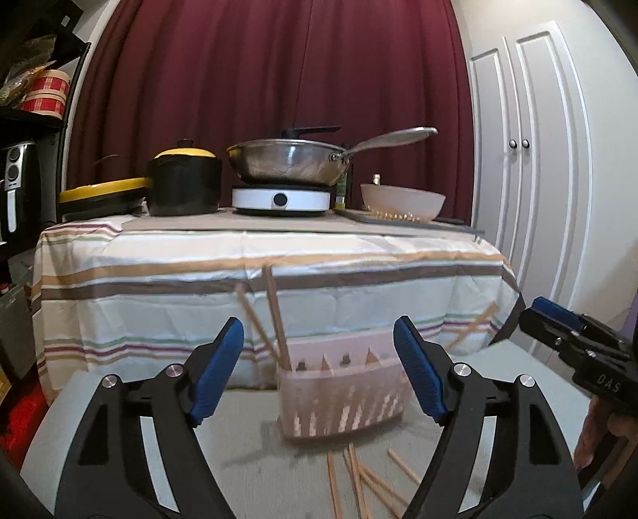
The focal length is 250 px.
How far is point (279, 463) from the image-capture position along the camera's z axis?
22.5 centimetres

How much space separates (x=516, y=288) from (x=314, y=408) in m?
0.636

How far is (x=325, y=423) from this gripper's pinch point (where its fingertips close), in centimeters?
20.4

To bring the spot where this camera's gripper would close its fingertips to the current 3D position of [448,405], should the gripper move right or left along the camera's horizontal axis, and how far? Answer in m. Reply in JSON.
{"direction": "right", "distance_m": 0.039}

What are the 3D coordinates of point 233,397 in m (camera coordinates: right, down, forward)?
(-0.135, 0.220, 0.327)

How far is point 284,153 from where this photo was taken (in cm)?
46.8

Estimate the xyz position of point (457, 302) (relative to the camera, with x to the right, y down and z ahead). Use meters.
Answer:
(0.331, 0.104, 0.517)

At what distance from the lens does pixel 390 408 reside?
278 mm

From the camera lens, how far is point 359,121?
0.867m

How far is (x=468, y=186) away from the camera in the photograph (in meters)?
0.878

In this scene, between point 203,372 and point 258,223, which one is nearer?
point 203,372

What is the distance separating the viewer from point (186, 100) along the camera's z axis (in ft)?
2.305

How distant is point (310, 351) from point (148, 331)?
34.9cm

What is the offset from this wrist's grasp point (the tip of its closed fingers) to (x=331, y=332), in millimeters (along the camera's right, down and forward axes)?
(25, 109, 335)

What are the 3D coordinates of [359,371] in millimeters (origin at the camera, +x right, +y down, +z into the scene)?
(41, 115, 230)

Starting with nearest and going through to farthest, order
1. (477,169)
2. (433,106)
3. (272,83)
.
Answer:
(272,83), (433,106), (477,169)

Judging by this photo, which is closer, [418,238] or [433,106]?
[418,238]

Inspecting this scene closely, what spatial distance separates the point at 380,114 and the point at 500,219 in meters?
0.680

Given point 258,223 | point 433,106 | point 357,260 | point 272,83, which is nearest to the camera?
point 357,260

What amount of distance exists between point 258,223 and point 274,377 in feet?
1.030

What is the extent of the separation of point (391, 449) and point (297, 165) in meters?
0.532

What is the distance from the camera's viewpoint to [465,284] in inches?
19.95

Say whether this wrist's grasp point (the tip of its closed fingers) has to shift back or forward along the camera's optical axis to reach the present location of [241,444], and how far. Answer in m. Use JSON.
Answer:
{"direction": "forward", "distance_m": 0.114}

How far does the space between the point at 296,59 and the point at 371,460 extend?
1.165m

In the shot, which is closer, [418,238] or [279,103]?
[418,238]

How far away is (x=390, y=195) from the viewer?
535 mm

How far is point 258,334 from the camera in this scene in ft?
1.409
